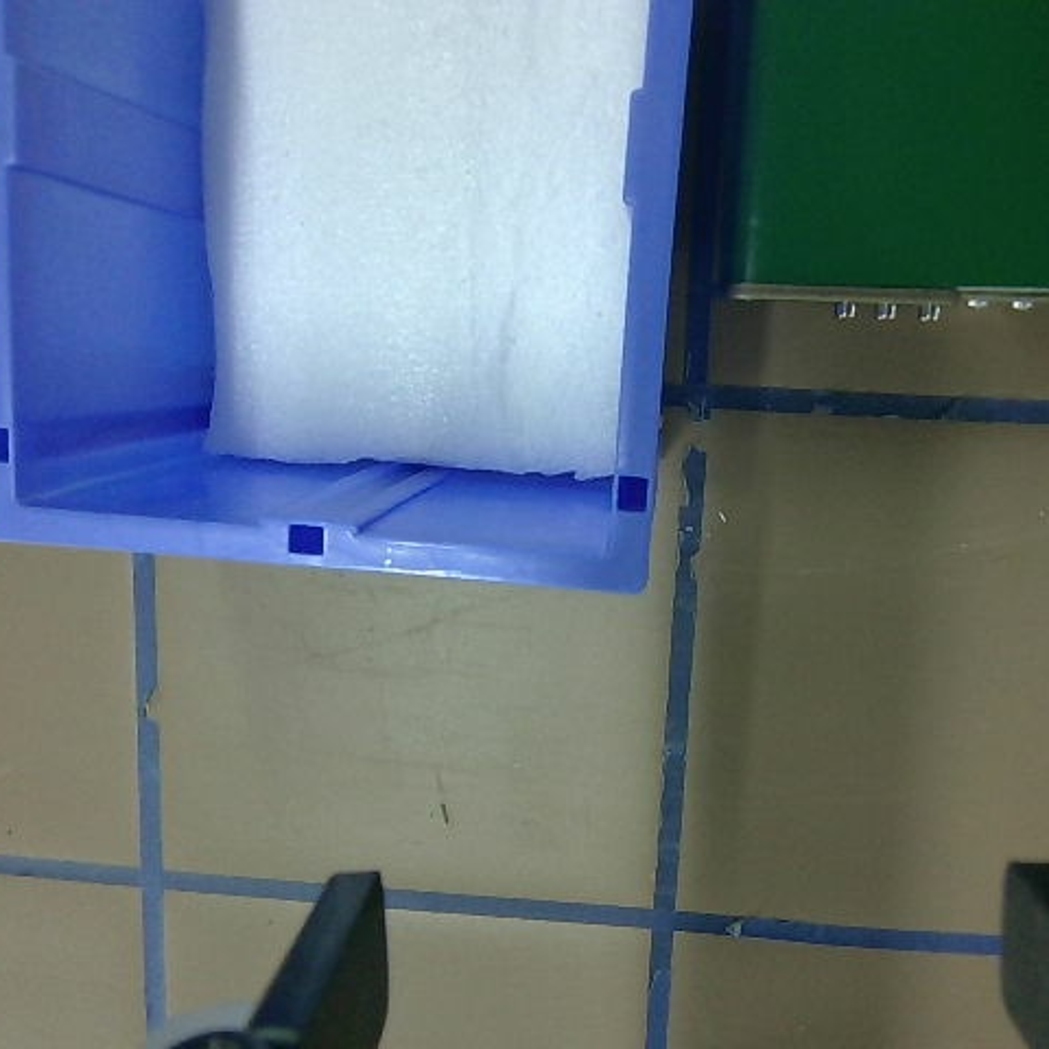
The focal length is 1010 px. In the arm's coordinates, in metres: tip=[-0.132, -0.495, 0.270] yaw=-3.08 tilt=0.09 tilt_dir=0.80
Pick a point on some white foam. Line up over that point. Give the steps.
White foam: at (414, 158)
Going straight down, the gripper lands at: (679, 558)
Offset right in the picture: about -0.103 m
Offset up in the picture: about 0.160 m
Picture right, in the arm's axes = (cos(yaw), sin(yaw)) = (cos(-3.08), sin(-3.08)) = (-0.998, -0.062)
Picture up, in the arm's axes = (-sin(yaw), cos(yaw)) = (0.062, -0.998)
Move = offset right * picture right + offset up * picture up = -0.103 * (-0.998, -0.062) + 0.160 * (0.062, -0.998) = (0.113, -0.153) m
New position = tip + move = (-0.132, -0.495) + (0.113, -0.153) = (-0.019, -0.648) m
Distance to move = sqrt(0.113^2 + (-0.153)^2) = 0.190 m
Lined up before the move (within 0.02 m)? 0.190 >= 0.02, so no
